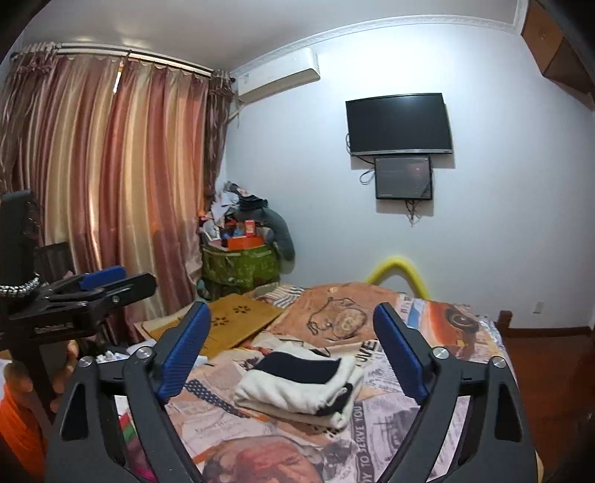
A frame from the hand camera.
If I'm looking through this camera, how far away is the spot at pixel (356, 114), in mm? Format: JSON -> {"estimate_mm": 1390}
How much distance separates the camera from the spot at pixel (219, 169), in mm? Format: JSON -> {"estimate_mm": 2158}
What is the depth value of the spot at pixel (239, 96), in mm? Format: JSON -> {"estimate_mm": 1870}
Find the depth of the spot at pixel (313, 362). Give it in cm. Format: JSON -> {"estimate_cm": 44.7}
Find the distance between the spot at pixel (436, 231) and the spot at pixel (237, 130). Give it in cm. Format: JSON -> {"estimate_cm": 203.2}
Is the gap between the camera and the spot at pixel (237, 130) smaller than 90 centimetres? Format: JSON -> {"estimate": false}
